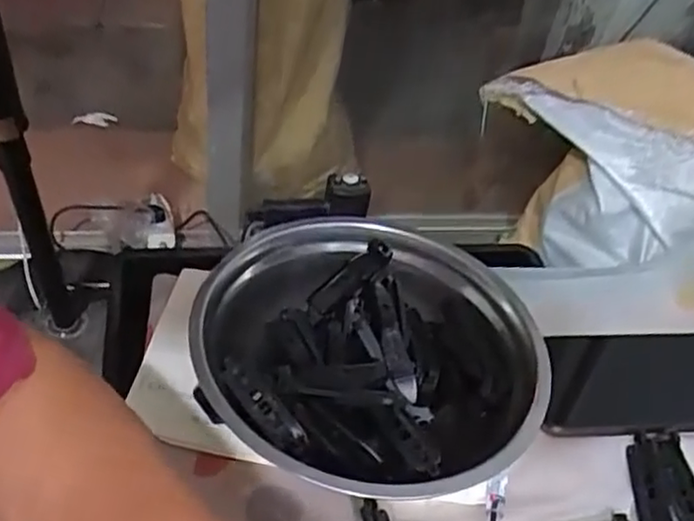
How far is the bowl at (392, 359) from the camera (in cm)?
42.9
